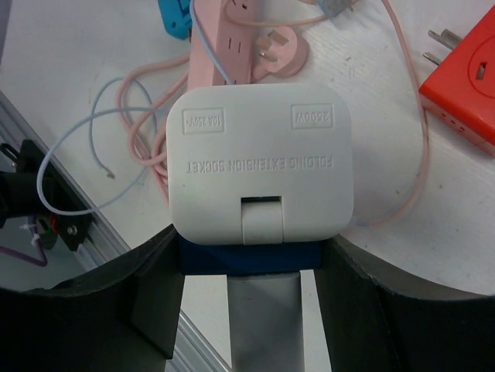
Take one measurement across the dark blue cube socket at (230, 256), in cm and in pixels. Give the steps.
Real size ≈ 5.6 cm
Edges: (181, 254), (320, 261)
Size in the image = √((320 - 181)² + (261 - 254)²) = 139 px
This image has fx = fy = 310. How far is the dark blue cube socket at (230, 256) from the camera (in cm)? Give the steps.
Distance from the camera = focal length · real size / size in the image = 310 · 5.6 / 139 = 12.5 cm
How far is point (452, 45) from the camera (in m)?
0.188
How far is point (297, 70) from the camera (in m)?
0.248
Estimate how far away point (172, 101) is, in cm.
32.7
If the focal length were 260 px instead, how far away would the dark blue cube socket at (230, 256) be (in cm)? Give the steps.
Distance from the camera = focal length · real size / size in the image = 260 · 5.6 / 139 = 10.5 cm
